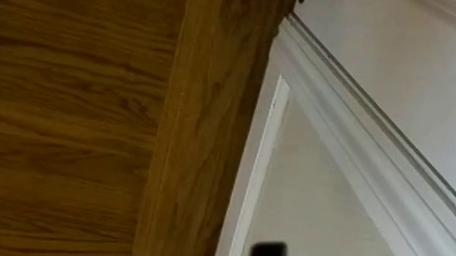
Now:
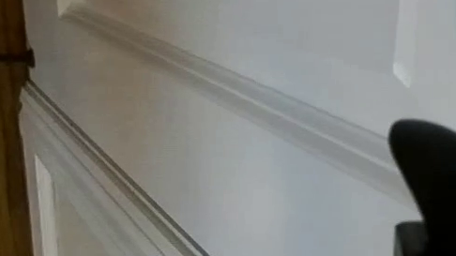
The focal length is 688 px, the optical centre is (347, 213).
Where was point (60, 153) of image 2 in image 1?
[311, 77]
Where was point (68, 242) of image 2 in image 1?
[282, 155]
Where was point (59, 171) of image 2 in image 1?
[304, 91]
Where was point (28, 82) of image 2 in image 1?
[291, 14]
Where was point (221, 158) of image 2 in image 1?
out of view
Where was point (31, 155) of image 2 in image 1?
[275, 74]
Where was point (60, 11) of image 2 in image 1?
out of view
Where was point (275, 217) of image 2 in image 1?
out of view
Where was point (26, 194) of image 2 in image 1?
[254, 108]
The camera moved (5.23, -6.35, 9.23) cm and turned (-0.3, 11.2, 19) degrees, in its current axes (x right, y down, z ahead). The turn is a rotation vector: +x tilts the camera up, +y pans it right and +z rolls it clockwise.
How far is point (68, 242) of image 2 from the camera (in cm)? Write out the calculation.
Match in image 1: (282, 155)
Lens distortion: small
Corrected for the turn = (282, 155) rotated by (0.3, -11.2, -19) degrees = (127, 197)
Parallax in x = 127 - 68 = 59 px
Pixels from centre = 127 - 347 = -220 px
Depth = (focal length · move right - pixels from centre · move ahead) / parallax = (688 · 5.23 - (-220) · 9.23) / 59 = (3598.24 - (-2030.6)) / 59 = 5628.84 / 59 = 95.4 cm
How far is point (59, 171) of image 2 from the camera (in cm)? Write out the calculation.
Match in image 1: (304, 91)
Lens distortion: small
Corrected for the turn = (304, 91) rotated by (0.3, -11.2, -19) degrees = (128, 127)
Parallax in x = 128 - 59 = 69 px
Pixels from centre = 128 - 347 = -219 px
Depth = (focal length · move right - pixels from centre · move ahead) / parallax = (688 · 5.23 - (-219) · 9.23) / 69 = (3598.24 - (-2021.37)) / 69 = 5619.61 / 69 = 81.4 cm
